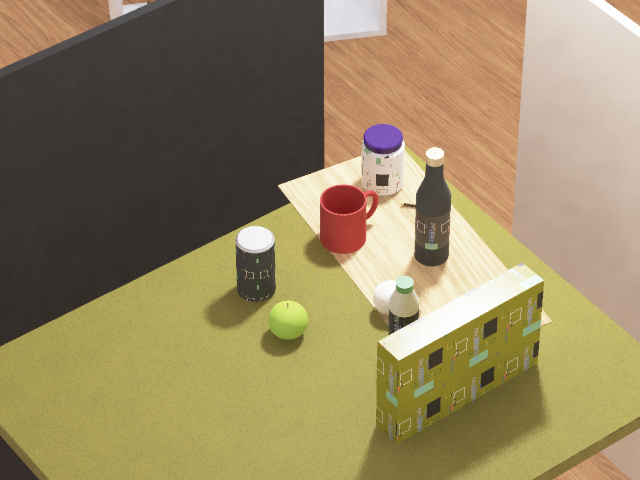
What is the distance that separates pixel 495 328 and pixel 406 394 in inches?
7.27

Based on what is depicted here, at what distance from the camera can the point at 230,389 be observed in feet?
13.32

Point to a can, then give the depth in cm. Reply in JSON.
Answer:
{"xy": [255, 264], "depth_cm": 414.4}

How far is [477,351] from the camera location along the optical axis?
3963 mm

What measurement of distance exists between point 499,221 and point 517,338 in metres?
1.48

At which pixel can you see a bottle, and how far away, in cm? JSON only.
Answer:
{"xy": [403, 304], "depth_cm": 404.8}

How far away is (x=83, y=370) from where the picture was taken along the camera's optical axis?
4.09 meters

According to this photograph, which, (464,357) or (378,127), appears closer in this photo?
(464,357)

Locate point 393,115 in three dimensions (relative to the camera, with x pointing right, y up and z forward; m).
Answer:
(0.170, 0.289, 5.749)

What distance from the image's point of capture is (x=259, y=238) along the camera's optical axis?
163.26 inches

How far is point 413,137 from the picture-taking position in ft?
18.67

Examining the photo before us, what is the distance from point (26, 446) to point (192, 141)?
81.2cm

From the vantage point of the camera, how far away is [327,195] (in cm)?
429.2

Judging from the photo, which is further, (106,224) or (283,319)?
(106,224)

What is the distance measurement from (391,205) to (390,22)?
66.39 inches

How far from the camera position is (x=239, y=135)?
462.5 cm

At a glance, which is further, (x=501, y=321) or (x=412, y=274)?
(x=412, y=274)

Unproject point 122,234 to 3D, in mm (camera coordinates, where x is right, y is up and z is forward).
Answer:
(-365, 10, 4579)

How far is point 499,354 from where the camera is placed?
157.84 inches
